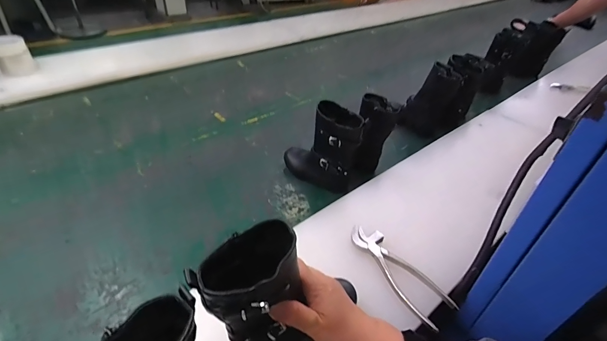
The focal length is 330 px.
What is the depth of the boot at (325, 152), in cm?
69.5
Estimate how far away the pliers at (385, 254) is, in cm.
51.7
